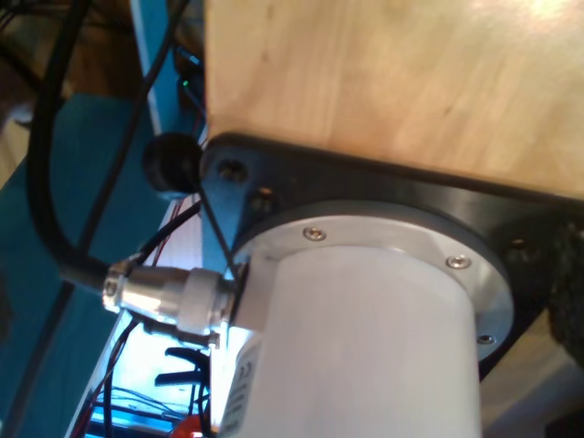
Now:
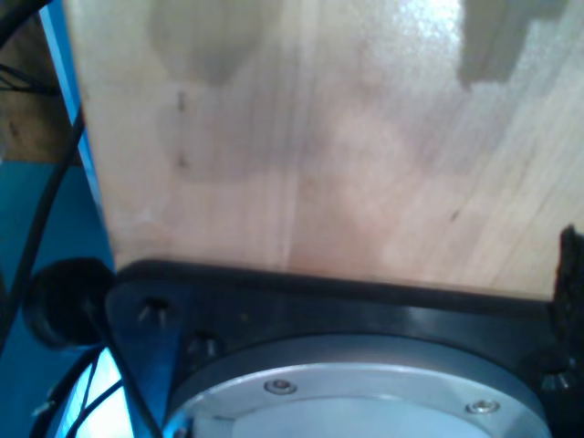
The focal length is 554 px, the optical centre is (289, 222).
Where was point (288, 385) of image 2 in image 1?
[320, 233]
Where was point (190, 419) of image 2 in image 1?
[248, 256]
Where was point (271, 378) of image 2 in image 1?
[309, 225]
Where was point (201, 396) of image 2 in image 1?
[258, 237]
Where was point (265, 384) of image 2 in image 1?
[304, 231]
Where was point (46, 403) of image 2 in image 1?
[138, 253]
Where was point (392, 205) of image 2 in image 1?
[404, 100]
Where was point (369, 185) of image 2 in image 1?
[389, 84]
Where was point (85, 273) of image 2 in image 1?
[184, 142]
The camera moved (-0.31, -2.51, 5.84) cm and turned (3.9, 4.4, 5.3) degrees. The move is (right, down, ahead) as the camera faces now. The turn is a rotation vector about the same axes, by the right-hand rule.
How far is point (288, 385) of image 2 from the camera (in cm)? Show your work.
Same point in image 1: (320, 233)
Lens distortion: small
Without the rotation = (320, 233) rotated by (-3.9, -4.4, -5.3) degrees = (280, 270)
Parallax in y = 270 - 385 = -115 px
Pixels from centre = 270 - 222 = 48 px
Depth = (focal length · move down - pixels from centre · move ahead) / parallax = (554 · (-2.51) - 48 · 5.84) / (-115) = (-1390.54 - 280.32) / (-115) = -1670.86 / (-115) = 14.5 cm
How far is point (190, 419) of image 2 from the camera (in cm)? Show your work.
Same point in image 1: (248, 256)
Lens distortion: small
Without the rotation = (248, 256) rotated by (-3.9, -4.4, -5.3) degrees = (210, 300)
Parallax in y = 300 - 419 = -119 px
Pixels from centre = 300 - 222 = 78 px
Depth = (focal length · move down - pixels from centre · move ahead) / parallax = (554 · (-2.51) - 78 · 5.84) / (-119) = (-1390.54 - 455.52) / (-119) = -1846.06 / (-119) = 15.5 cm
